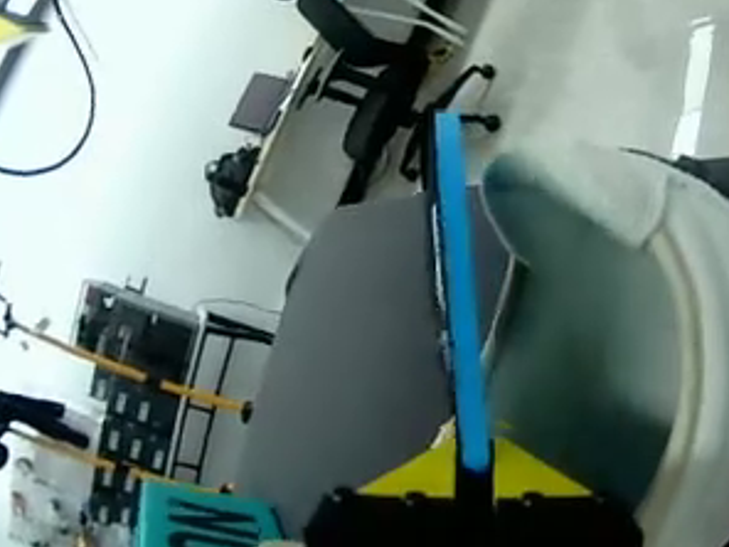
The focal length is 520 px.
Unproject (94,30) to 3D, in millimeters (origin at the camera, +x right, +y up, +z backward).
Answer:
(-1798, 1484, -2736)

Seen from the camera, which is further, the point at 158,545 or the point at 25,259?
the point at 25,259

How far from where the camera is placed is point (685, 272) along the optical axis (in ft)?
0.336

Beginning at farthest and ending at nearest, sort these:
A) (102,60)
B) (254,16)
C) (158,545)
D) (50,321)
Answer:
(254,16), (102,60), (50,321), (158,545)

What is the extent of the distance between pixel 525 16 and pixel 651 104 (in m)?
1.209

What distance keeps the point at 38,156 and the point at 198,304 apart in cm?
140.4

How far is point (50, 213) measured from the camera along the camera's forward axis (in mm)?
2733

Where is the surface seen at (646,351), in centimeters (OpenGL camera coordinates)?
(6.9, -2.0, -11.4)

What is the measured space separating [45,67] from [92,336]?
1.697 m

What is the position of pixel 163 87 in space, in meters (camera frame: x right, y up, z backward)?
(-1.279, 1.109, -2.898)

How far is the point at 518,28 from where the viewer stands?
220.7 cm

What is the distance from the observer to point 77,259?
2.788 metres

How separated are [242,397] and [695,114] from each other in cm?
286.9

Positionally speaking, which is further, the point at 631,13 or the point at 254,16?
the point at 254,16

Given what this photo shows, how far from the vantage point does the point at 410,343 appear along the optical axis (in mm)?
397

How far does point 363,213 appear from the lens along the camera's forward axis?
629 mm

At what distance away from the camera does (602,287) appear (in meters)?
0.125

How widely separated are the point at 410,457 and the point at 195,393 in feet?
7.368

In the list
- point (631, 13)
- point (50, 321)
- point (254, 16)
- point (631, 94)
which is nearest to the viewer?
point (631, 94)

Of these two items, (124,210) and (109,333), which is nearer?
(109,333)

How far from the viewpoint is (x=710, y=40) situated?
42.62 inches

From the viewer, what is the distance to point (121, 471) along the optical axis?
239.5 cm

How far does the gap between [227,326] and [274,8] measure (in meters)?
2.011
